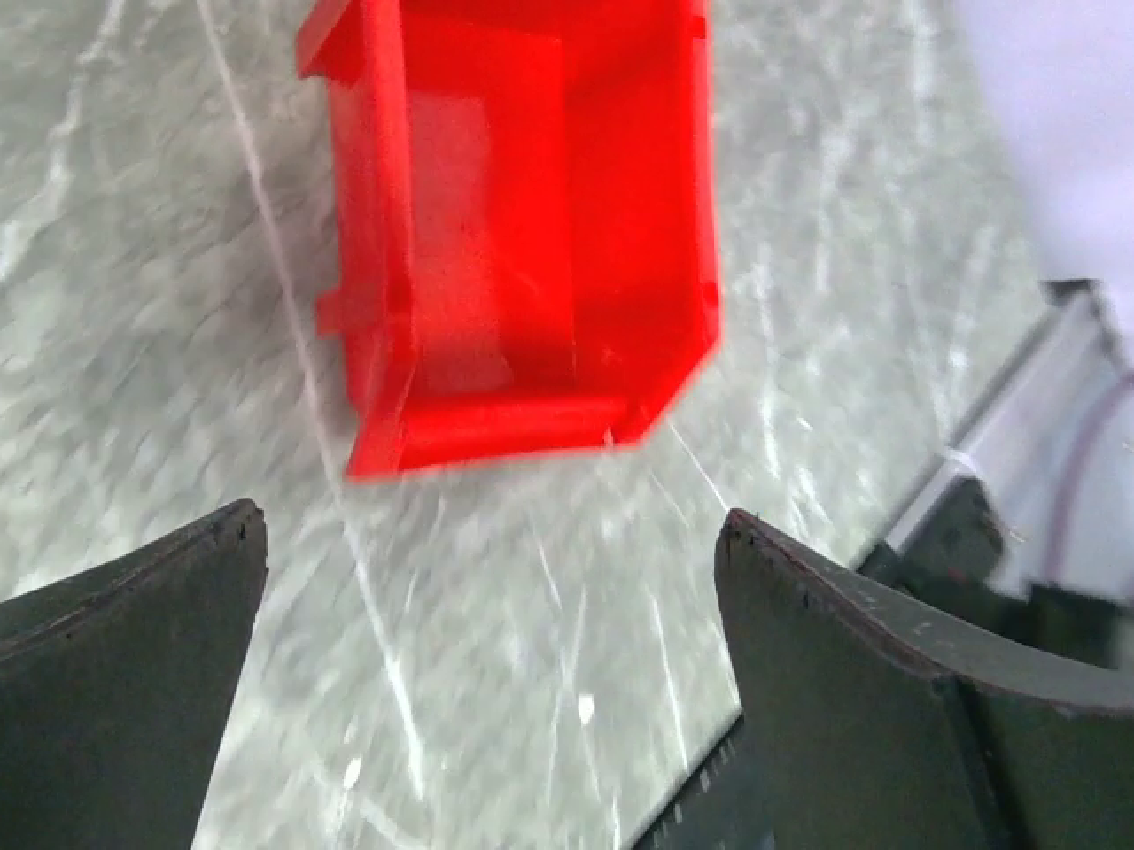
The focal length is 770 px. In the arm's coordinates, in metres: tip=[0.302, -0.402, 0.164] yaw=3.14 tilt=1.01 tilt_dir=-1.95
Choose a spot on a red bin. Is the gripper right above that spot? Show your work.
Red bin: at (520, 310)
Going straight down, the gripper lands at: (299, 482)
Gap right in the image ≈ 0.087 m
Gap up in the image ≈ 0.069 m
Image right, in the arm's axes = (cos(yaw), sin(yaw)) = (cos(3.14), sin(3.14)) = (-1.000, 0.002)
Image up, in the arm's axes = (-sin(yaw), cos(yaw)) = (-0.002, -1.000)
Move = gap right * image right + gap up * image up = 0.087 * (-1.000, 0.002) + 0.069 * (-0.002, -1.000) = (-0.087, -0.069) m
Target = tip + move = (0.302, -0.402) + (-0.087, -0.069) = (0.215, -0.471) m
Length of the move = sqrt((-0.087)^2 + (-0.069)^2) = 0.111 m
Lined up (within 0.02 m)? 0.111 >= 0.02, so no
